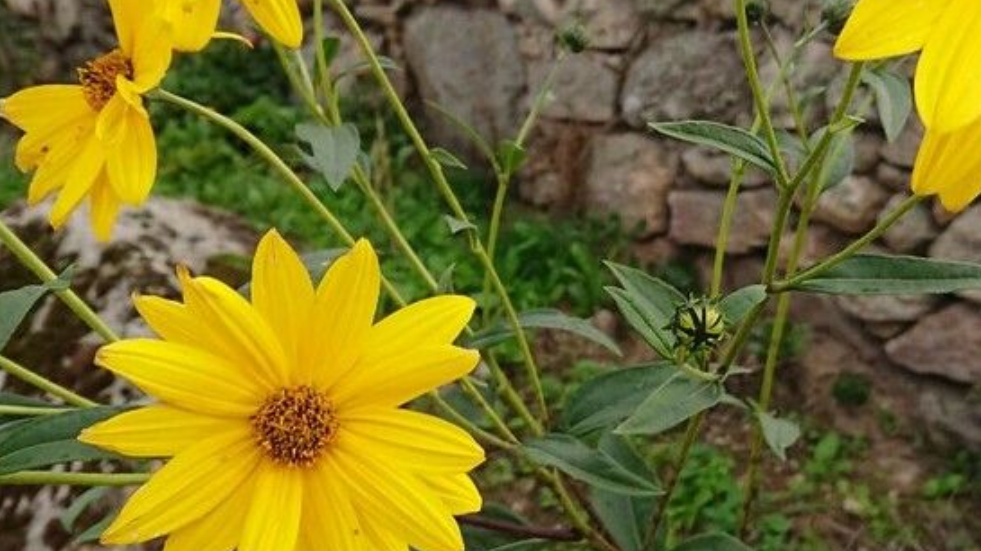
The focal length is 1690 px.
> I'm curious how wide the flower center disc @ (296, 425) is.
A grasp on the flower center disc @ (296, 425) requires a jaw opening of about 1.6 centimeters.
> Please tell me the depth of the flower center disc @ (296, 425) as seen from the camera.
The flower center disc @ (296, 425) appears at a camera distance of 35.4 centimeters.
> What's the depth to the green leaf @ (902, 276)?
Along the camera's viewing axis, the green leaf @ (902, 276) is 35.4 centimeters out.
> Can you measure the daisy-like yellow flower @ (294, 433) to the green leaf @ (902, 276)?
A string stretched from the daisy-like yellow flower @ (294, 433) to the green leaf @ (902, 276) would measure 13.1 centimeters.
